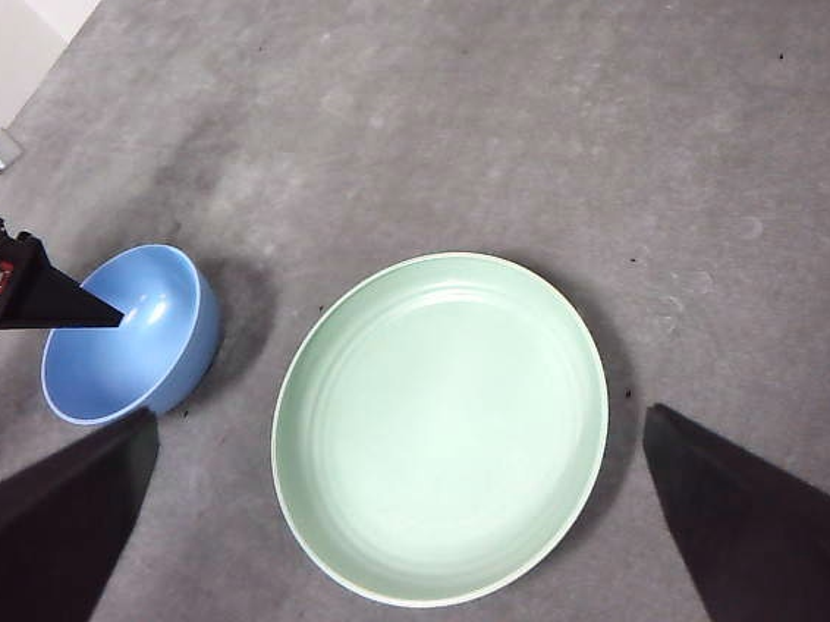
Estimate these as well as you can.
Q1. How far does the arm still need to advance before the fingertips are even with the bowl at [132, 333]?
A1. 0.351 metres

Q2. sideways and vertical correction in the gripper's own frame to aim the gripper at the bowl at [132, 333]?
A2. 0.205 metres left / 0.158 metres down

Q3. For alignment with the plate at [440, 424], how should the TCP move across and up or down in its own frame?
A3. 0.023 metres right / 0.152 metres down

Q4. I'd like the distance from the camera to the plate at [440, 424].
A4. 0.384 metres

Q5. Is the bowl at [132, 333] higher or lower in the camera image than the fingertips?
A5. higher

